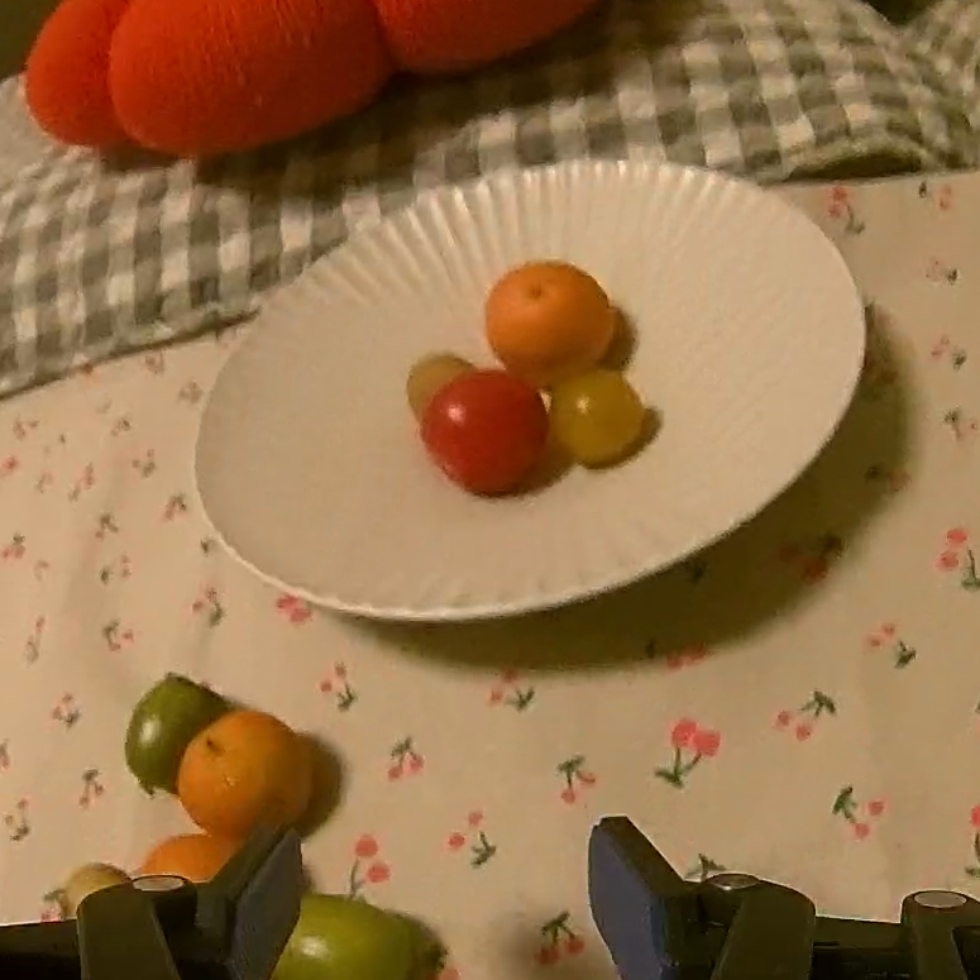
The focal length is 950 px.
From the lens, the red tomato at (486,430) is about 10.8 inches away.
In this image, the depth of the white plate at (763,245) is roughly 10.9 inches.
The estimated width of the red tomato at (486,430) is 1.5 inches.
In camera coordinates, the green fruit at (345,951) has a depth of 8.0 inches.
